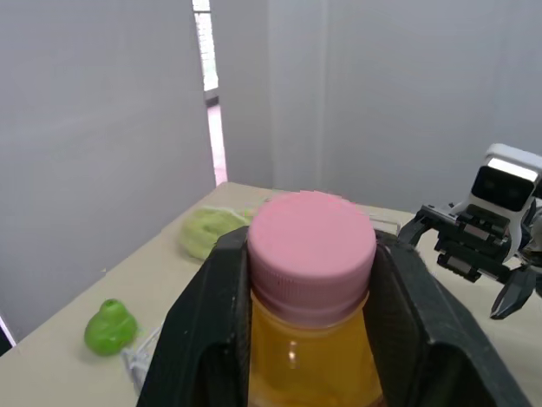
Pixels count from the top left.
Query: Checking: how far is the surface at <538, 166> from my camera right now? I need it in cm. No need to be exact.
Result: 25 centimetres.
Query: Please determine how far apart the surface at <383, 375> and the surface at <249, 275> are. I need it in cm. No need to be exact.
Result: 4 centimetres.
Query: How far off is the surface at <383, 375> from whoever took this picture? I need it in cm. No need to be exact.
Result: 7 centimetres.
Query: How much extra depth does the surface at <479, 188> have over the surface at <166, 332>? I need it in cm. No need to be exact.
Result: 20 centimetres.
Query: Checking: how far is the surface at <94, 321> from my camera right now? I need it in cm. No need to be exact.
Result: 48 centimetres.
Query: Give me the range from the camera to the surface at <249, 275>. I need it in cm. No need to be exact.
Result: 8 centimetres.
